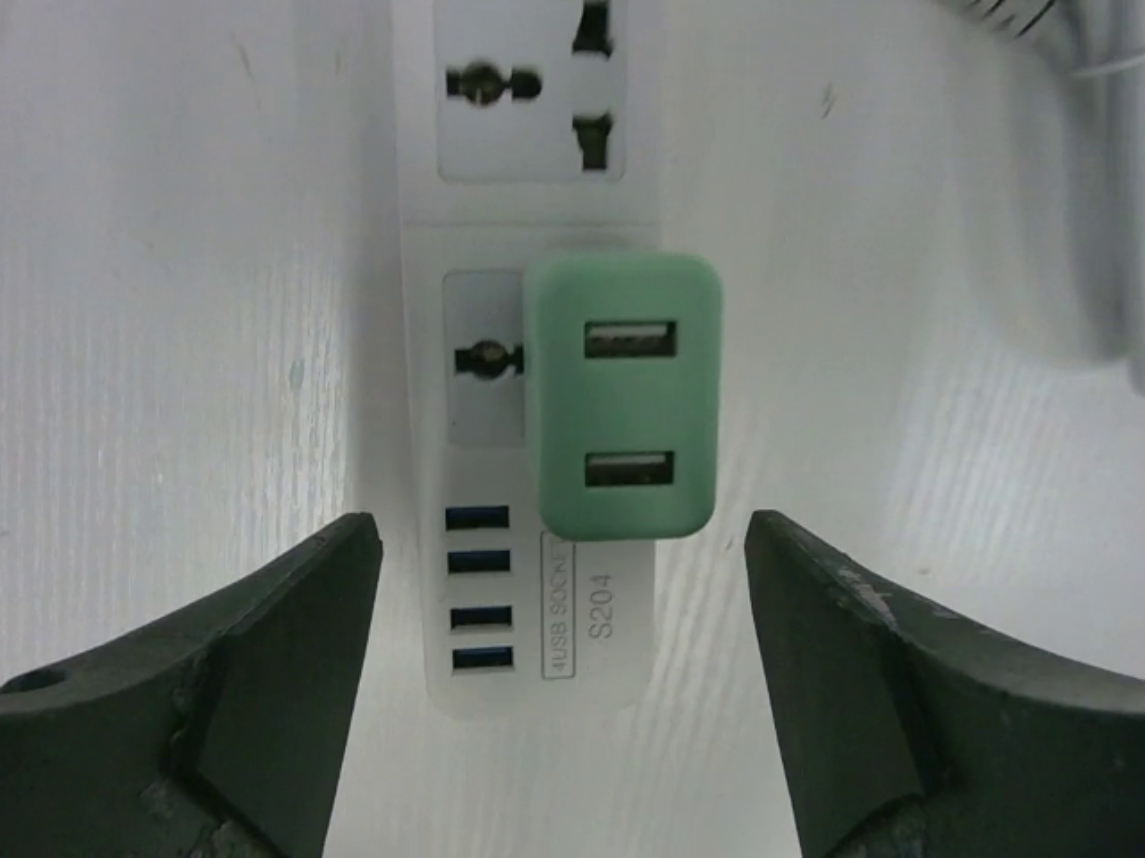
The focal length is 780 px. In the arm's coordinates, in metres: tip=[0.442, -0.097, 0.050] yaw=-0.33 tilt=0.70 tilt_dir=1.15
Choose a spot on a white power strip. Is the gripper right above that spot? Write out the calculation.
White power strip: pixel (517, 628)
Where the gripper would land: (559, 517)
Offset right in the picture ≈ -0.009 m
Offset up in the picture ≈ -0.024 m
Picture right, in the arm's axes = (cos(yaw), sin(yaw)) = (cos(-0.33), sin(-0.33)) = (0.946, -0.324)
Picture up, in the arm's axes = (-sin(yaw), cos(yaw)) = (0.324, 0.946)
Move = offset right * picture right + offset up * picture up = -0.009 * (0.946, -0.324) + (-0.024) * (0.324, 0.946) = (-0.016, -0.020) m
Goal = tip + move = (0.442, -0.097) + (-0.016, -0.020) = (0.426, -0.117) m
Length of the move = sqrt((-0.016)^2 + (-0.020)^2) = 0.026 m
Lined up (within 0.02 m)? 0.026 >= 0.02, so no
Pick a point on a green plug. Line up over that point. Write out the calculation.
Green plug: pixel (625, 399)
Where the gripper would land: (559, 517)
Offset right in the picture ≈ 0.006 m
Offset up in the picture ≈ 0.031 m
Picture right, in the arm's axes = (cos(yaw), sin(yaw)) = (cos(-0.33), sin(-0.33)) = (0.946, -0.324)
Picture up, in the arm's axes = (-sin(yaw), cos(yaw)) = (0.324, 0.946)
Move = offset right * picture right + offset up * picture up = 0.006 * (0.946, -0.324) + 0.031 * (0.324, 0.946) = (0.016, 0.027) m
Goal = tip + move = (0.442, -0.097) + (0.016, 0.027) = (0.458, -0.070) m
Length of the move = sqrt(0.016^2 + 0.027^2) = 0.031 m
Lined up to begin with (within 0.02 m)? 0.031 >= 0.02, so no
